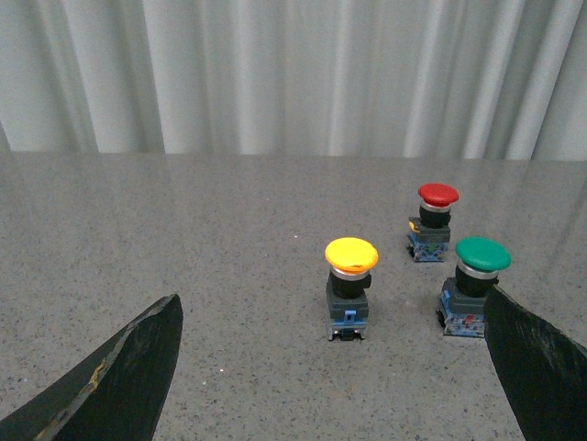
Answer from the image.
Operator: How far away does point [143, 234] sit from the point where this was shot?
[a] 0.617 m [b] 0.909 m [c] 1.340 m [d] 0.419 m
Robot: [d]
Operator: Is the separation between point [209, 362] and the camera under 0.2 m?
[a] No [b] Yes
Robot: [a]
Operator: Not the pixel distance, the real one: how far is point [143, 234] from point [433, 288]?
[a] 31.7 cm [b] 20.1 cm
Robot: [a]
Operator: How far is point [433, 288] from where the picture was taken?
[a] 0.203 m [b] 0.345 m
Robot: [b]
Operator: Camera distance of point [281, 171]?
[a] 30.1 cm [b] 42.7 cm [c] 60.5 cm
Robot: [c]
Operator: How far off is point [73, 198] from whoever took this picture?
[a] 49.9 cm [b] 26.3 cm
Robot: [a]
